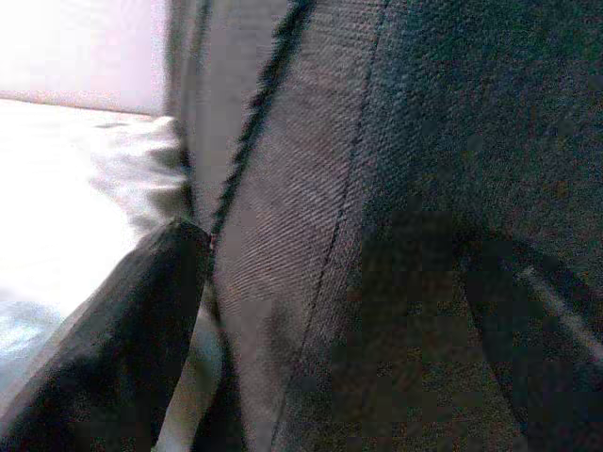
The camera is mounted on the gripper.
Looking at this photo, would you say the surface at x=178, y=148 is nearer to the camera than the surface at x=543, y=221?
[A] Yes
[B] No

[B]

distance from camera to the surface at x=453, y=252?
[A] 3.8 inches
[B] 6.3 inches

[A]

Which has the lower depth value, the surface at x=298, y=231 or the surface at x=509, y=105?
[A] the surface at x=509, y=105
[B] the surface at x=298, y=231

[A]

